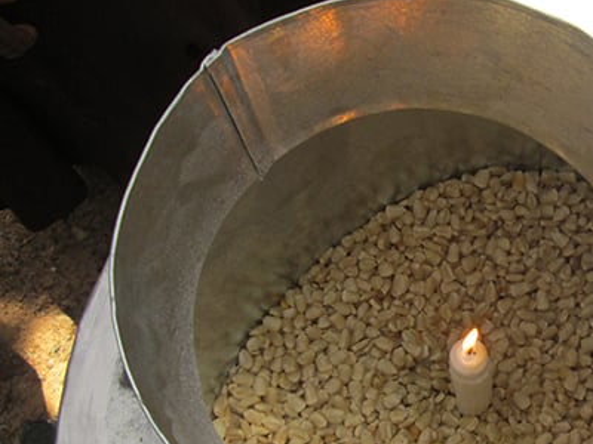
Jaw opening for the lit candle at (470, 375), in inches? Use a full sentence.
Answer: From the image, the width of the lit candle at (470, 375) is estimated at 0.8 in.
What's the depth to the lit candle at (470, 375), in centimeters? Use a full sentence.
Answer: The range from the camera to the lit candle at (470, 375) is 72.2 cm.
